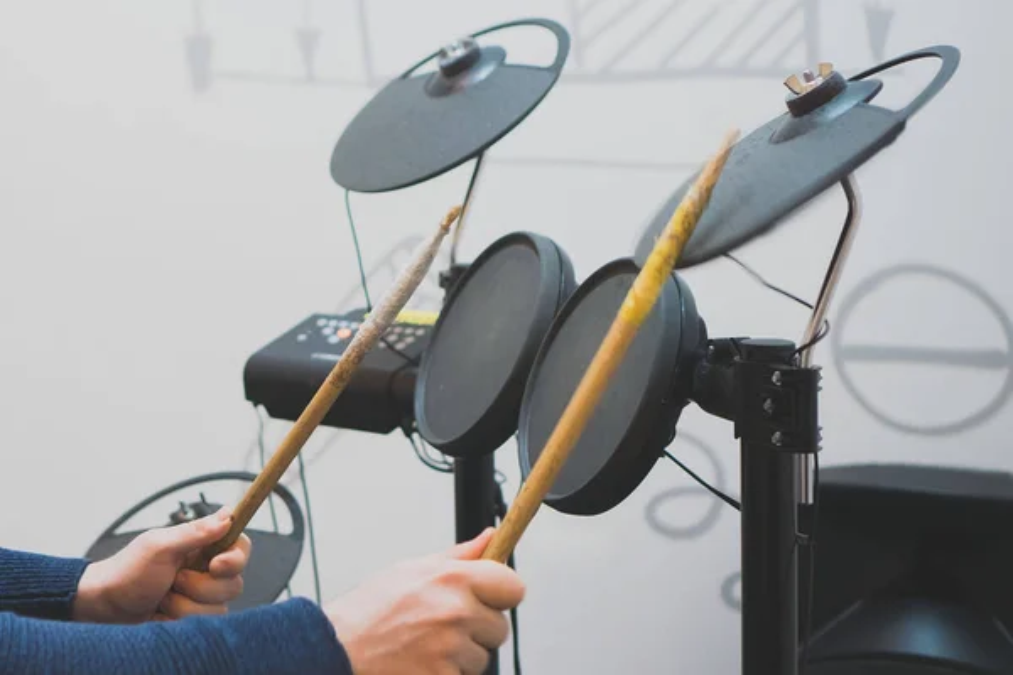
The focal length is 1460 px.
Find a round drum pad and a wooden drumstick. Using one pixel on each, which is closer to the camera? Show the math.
Round drum pad: at (627, 394), depth ≈ 113.5 cm
Wooden drumstick: at (608, 356), depth ≈ 92.0 cm
Compare the depths: 92.0 < 113.5
Answer: wooden drumstick
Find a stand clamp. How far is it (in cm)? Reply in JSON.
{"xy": [777, 400], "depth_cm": 107.7}
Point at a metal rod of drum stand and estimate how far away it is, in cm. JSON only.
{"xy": [821, 314], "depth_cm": 109.1}
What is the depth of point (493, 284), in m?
1.404
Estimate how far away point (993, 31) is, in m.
1.622
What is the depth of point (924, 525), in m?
1.561
